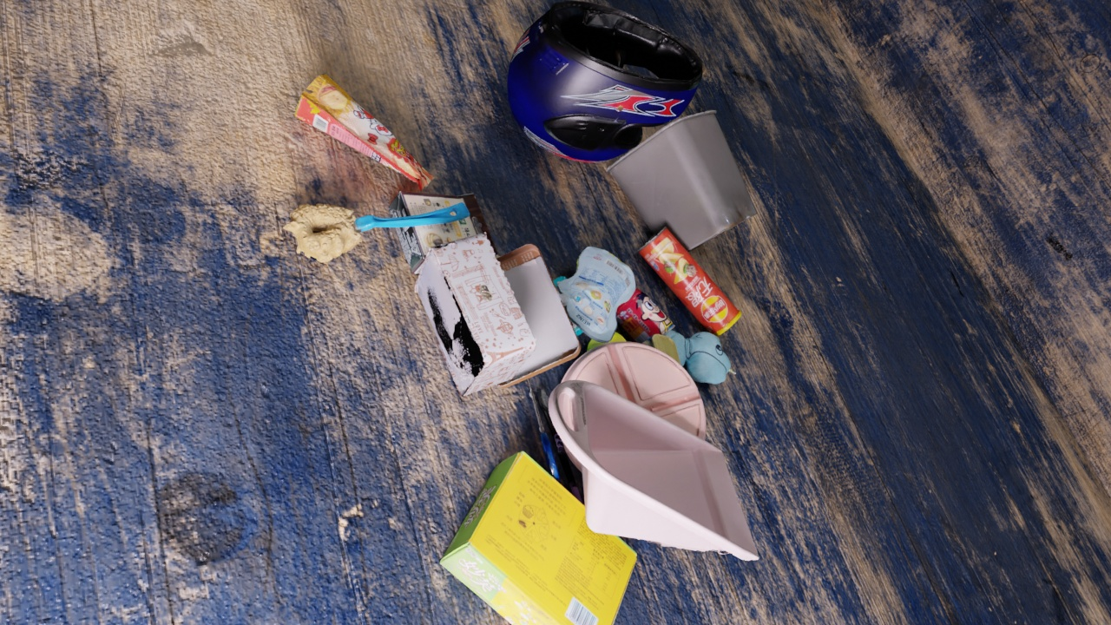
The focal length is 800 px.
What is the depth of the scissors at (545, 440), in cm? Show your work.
Opposite edges: (535, 390), (558, 481)
Physical span across the line of sight ≈ 12.5 cm
Span in pixels = √((558 - 535)² + (481 - 390)²) = 94 px
Distance from the camera = focal length × physical span / span in pixels = 800 × 12.5 / 94 = 106.4 cm
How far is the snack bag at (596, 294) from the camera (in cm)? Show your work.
Opposite edges: (624, 263), (575, 325)
Physical span across the line of sight ≈ 12.1 cm
Span in pixels = √((624 - 575)² + (325 - 263)²) = 79 px
Distance from the camera = focal length × physical span / span in pixels = 800 × 12.1 / 79 = 122.5 cm
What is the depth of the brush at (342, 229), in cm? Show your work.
Opposite edges: (288, 222), (465, 218)
Physical span across the line of sight ≈ 23.5 cm
Span in pixels = √((465 - 288)² + (222 - 218)²) = 177 px
Distance from the camera = focal length × physical span / span in pixels = 800 × 23.5 / 177 = 106.2 cm
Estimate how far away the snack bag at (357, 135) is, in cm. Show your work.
Opposite edges: (306, 87), (423, 188)
Physical span across the line of sight ≈ 21.9 cm
Span in pixels = √((423 - 306)² + (188 - 87)²) = 155 px
Distance from the camera = focal length × physical span / span in pixels = 800 × 21.9 / 155 = 113.0 cm
